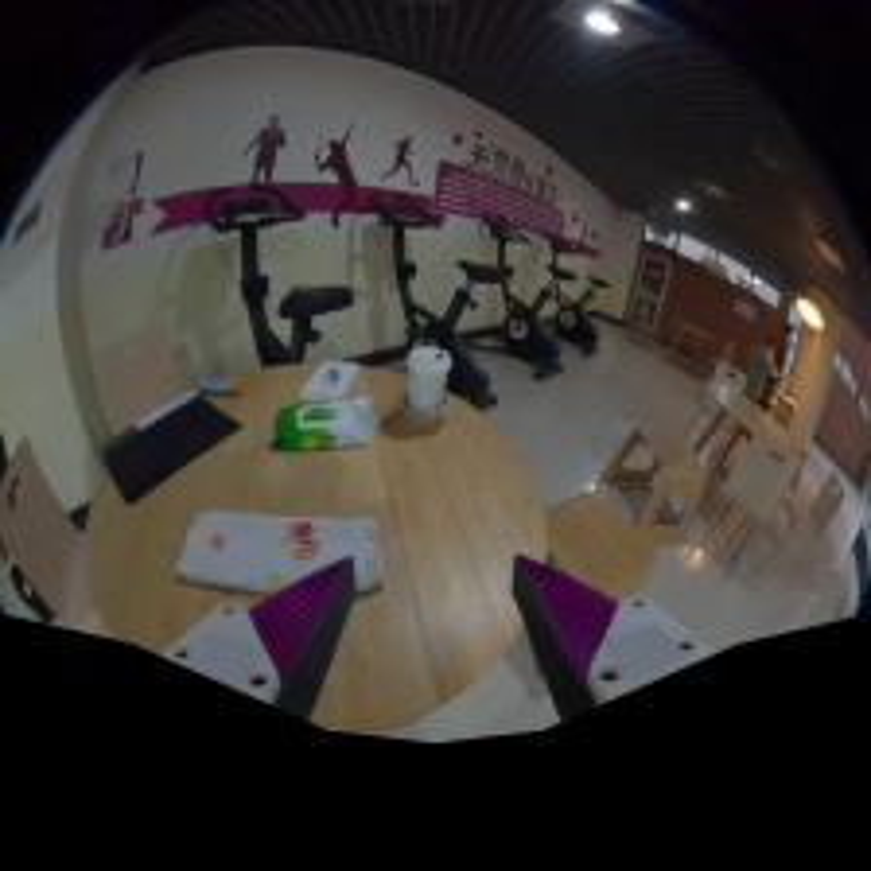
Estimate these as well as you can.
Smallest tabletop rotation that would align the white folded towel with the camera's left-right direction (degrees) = 9°
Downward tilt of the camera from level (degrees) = 35°
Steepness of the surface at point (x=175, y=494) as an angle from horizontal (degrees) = 0°
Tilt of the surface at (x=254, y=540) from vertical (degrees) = 89°
